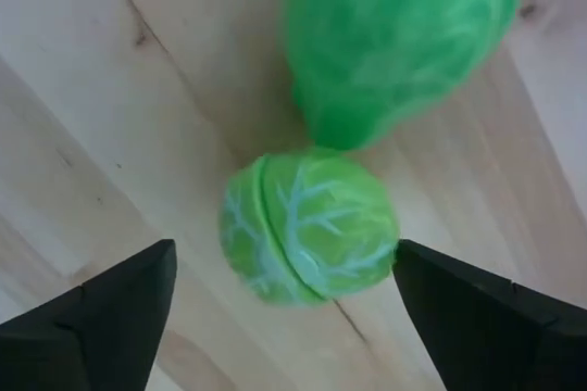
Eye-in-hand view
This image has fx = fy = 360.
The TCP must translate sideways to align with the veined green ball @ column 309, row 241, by 0.1 centimetres right.
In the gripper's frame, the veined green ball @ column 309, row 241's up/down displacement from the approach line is 1.4 centimetres up.
